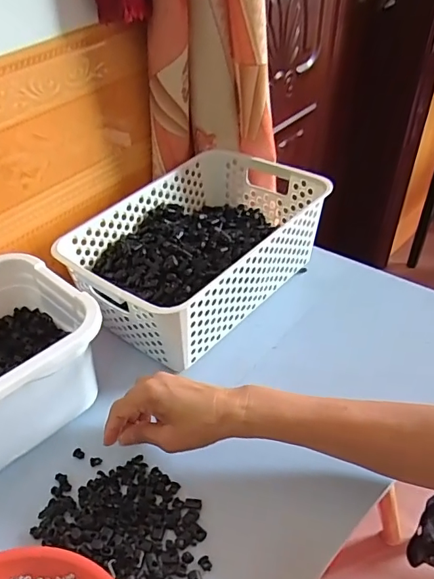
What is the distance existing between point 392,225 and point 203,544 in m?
1.868

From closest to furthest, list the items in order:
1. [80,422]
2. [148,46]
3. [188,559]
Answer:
[188,559] → [80,422] → [148,46]

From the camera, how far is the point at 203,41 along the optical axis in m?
0.614

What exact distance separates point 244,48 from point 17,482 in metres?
0.543

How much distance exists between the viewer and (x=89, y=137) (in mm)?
605

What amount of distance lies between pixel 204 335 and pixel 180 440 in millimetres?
150

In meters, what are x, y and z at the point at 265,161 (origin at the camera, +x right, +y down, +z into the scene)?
(0.059, -0.160, 0.668)

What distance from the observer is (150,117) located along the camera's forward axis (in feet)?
2.161

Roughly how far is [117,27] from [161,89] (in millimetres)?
83

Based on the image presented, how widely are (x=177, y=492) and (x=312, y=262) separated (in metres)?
0.364

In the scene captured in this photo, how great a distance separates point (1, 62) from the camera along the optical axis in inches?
19.36

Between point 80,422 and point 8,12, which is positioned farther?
point 8,12

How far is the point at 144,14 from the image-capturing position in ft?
1.811

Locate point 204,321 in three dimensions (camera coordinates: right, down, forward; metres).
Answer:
(-0.016, 0.039, 0.519)

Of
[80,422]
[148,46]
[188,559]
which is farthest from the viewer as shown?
[148,46]

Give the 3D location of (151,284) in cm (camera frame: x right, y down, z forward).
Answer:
(-7.7, -0.1, 54.1)

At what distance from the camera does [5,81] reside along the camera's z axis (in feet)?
1.640

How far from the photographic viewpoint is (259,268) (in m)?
0.562

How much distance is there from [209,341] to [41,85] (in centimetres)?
33.1

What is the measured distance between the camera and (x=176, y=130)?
2.151 feet

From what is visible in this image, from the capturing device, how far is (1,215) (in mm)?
547

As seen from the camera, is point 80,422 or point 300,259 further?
point 300,259

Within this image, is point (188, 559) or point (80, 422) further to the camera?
point (80, 422)
